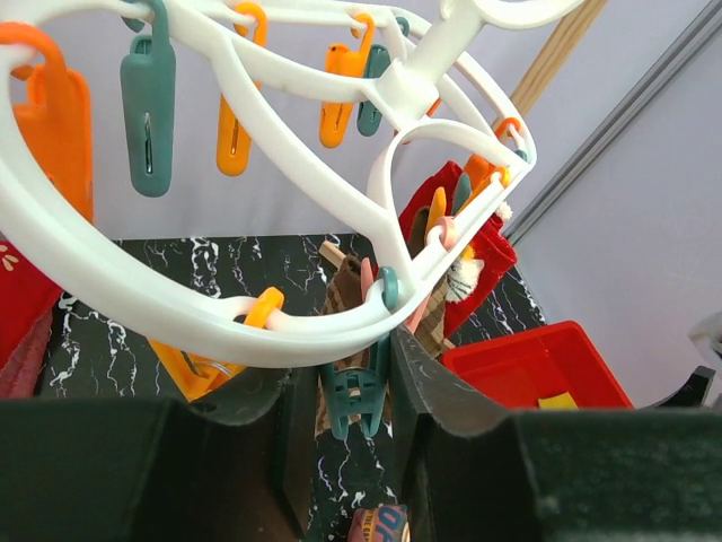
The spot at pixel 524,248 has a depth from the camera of 94.3 centimetres.
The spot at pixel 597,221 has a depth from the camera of 78.9 centimetres.
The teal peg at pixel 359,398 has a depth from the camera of 13.0 centimetres.
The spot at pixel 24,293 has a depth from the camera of 49.3 centimetres.
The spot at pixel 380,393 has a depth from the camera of 13.0 centimetres.
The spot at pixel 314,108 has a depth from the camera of 55.4 centimetres.
